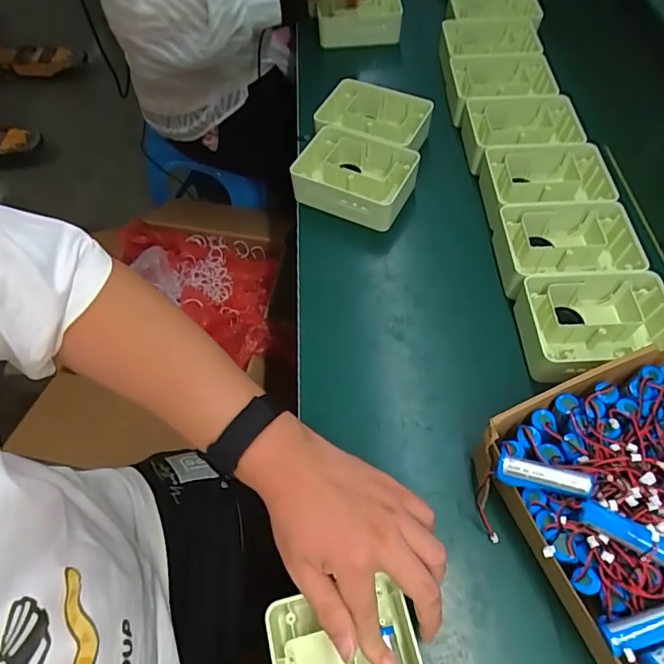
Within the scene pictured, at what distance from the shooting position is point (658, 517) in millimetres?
356

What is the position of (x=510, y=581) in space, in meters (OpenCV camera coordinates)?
(0.150, 0.210, 0.415)

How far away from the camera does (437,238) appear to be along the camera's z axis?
64.7cm

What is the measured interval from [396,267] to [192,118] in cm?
68.0

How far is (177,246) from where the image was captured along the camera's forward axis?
113.5 centimetres

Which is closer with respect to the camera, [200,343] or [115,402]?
[200,343]

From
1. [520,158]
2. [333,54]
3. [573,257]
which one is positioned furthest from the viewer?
[333,54]

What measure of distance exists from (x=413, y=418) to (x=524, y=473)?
0.440ft

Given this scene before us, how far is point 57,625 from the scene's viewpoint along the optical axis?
0.970ft

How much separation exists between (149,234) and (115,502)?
2.490 feet

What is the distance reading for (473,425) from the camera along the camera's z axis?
489 millimetres

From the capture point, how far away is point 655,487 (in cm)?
36.2

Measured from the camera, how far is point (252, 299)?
3.440 ft

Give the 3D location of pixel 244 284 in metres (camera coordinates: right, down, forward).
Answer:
(-0.191, -0.102, 1.069)

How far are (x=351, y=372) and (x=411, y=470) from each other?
0.374 feet

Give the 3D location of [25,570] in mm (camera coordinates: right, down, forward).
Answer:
(-174, 136, 279)

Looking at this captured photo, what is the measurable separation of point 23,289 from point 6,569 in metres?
0.17

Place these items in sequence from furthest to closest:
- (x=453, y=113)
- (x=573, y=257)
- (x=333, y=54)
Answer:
(x=333, y=54), (x=453, y=113), (x=573, y=257)

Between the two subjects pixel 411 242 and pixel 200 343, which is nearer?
pixel 200 343

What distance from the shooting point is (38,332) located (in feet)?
1.12

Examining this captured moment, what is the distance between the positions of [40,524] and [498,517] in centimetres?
35.5

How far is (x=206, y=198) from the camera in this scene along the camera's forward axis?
135.7cm
